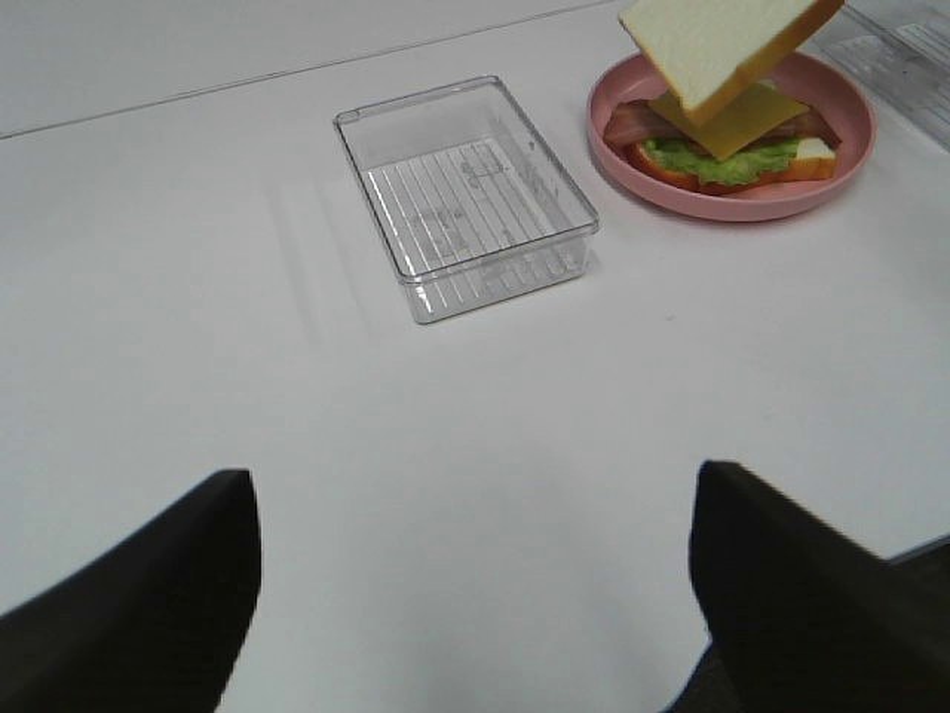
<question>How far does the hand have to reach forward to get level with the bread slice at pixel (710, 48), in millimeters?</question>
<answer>405 mm more.</answer>
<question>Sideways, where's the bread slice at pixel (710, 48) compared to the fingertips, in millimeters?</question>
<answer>It comes to 159 mm to the right.</answer>
